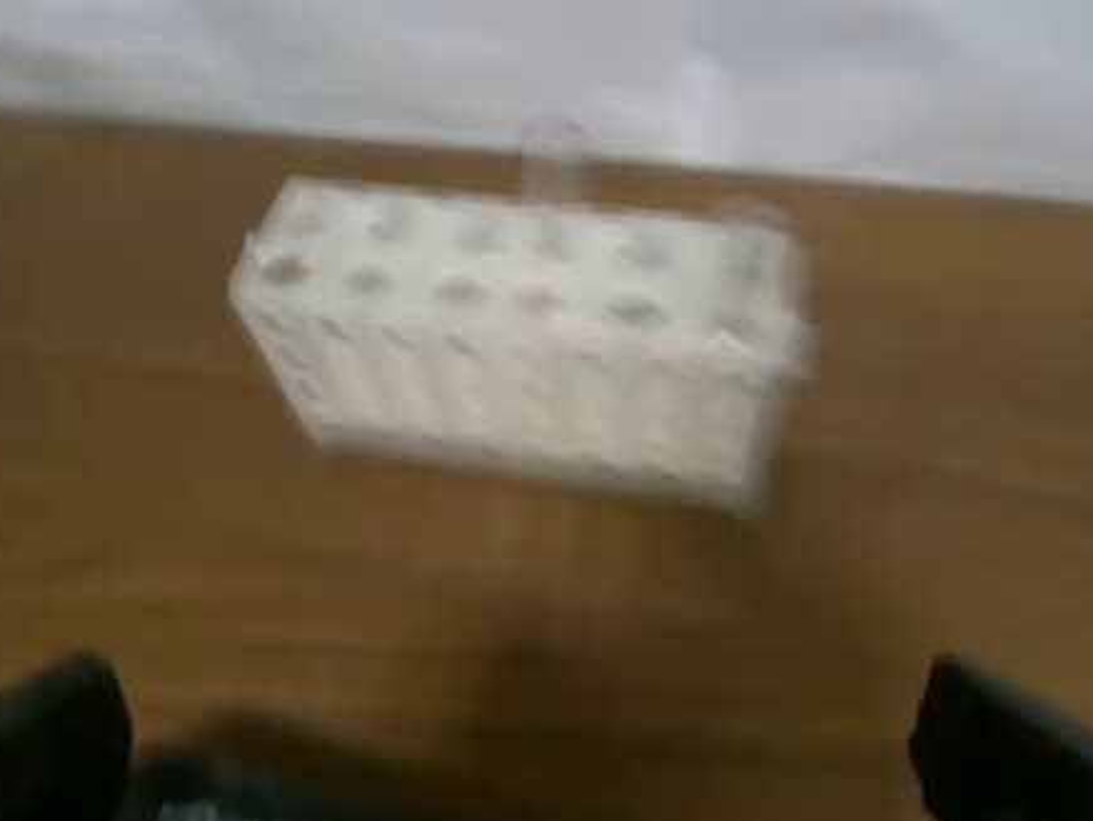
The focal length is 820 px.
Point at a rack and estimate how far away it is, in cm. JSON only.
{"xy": [522, 338], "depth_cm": 27.0}
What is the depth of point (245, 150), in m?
0.479
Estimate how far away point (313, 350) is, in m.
0.302
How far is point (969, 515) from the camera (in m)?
0.314
